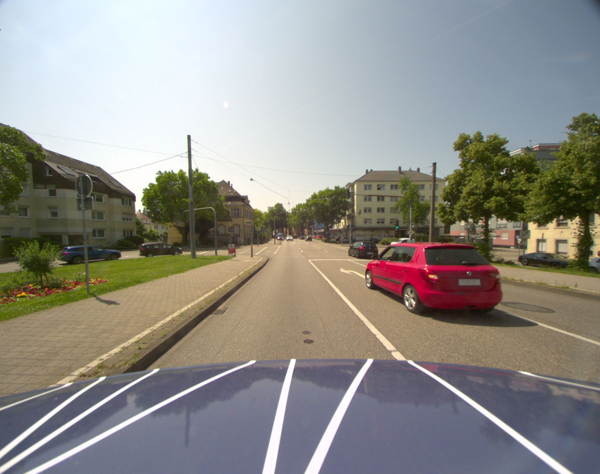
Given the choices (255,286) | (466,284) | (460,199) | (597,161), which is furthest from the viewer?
(460,199)

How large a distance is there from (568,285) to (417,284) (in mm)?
8223

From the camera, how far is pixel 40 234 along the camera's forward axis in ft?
94.9

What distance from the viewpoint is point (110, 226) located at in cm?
3604

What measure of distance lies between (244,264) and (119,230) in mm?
33327

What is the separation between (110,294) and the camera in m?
6.42

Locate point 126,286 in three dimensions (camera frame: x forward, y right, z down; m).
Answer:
(7.55, -5.94, 1.68)

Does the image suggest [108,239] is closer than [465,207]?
No

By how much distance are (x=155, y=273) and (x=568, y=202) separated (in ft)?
73.9

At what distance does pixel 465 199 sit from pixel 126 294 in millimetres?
24052

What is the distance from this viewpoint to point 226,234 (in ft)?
163

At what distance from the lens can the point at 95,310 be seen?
500cm

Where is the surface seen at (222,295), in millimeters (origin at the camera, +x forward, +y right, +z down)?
(6842, -2378, 1789)

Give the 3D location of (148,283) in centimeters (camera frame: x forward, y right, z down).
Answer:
(827, -565, 173)

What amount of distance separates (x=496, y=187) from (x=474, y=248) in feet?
20.4

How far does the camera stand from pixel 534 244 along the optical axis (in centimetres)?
2708

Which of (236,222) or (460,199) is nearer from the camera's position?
(460,199)

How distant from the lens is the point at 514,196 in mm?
17951

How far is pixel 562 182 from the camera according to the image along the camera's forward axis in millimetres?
13152

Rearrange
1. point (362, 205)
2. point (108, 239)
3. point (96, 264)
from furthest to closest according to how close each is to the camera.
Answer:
point (362, 205) → point (108, 239) → point (96, 264)

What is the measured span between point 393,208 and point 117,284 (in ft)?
194

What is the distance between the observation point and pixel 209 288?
7.77m

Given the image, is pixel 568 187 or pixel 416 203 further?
pixel 416 203
